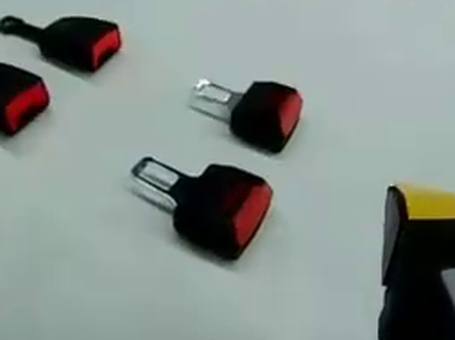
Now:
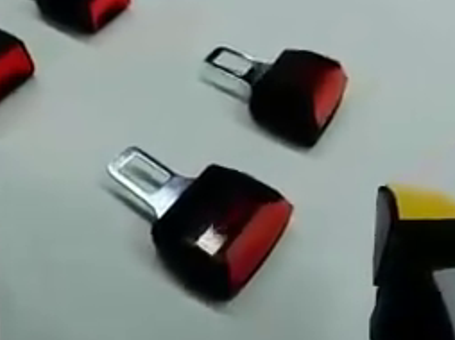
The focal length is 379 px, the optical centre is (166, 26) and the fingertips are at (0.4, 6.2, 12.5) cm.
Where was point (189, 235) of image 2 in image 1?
[203, 211]
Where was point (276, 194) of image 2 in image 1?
[263, 181]
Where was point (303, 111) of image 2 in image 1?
[273, 126]
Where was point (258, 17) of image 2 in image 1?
[229, 56]
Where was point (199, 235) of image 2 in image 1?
[211, 210]
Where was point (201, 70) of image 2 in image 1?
[189, 100]
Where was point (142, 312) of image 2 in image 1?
[171, 276]
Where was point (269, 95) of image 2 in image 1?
[245, 116]
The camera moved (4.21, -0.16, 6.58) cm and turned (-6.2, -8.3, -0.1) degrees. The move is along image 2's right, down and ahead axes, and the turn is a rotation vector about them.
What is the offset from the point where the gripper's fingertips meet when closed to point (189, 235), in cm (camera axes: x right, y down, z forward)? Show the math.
Same point in image 1: (203, 211)
Lens distortion: large, but it has little effect on this depth
Corrected for the turn = (203, 211) rotated by (6.2, 8.3, 0.1) degrees = (256, 166)
Parallax in y = 166 - 235 = -69 px
Pixels from centre = 166 - 26 = 140 px
Depth = (focal length * move down - pixels from centre * move ahead) / parallax = (379 * (-0.16) - 140 * 6.58) / (-69) = (-60.64 - 921.2) / (-69) = -981.84 / (-69) = 14.2 cm
Right of the camera ≈ 0.9 cm
Down from the camera ≈ 8.8 cm
From the fingertips = (right, down, depth) - fingertips = (0.9, 8.8, 14.2) - (0.4, 6.2, 12.5) = (0.5, 2.6, 1.7) cm
Would the fingertips close on that exact spot? no
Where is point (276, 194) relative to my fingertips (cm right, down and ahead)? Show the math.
Same point in image 1: (263, 181)
Lens distortion: large, but it has little effect on this depth
Corrected for the turn = (263, 181) rotated by (6.2, 8.3, 0.1) degrees = (319, 141)
Parallax in y = 141 - 194 = -53 px
Pixels from centre = 141 - 26 = 115 px
Depth = (focal length * move down - pixels from centre * move ahead) / parallax = (379 * (-0.16) - 115 * 6.58) / (-53) = (-60.64 - 756.7) / (-53) = -817.34 / (-53) = 15.4 cm
Right of the camera ≈ 5.0 cm
Down from the camera ≈ 7.6 cm
From the fingertips = (right, down, depth) - fingertips = (5.0, 7.6, 15.4) - (0.4, 6.2, 12.5) = (4.6, 1.4, 2.9) cm
Would the fingertips close on that exact spot? no
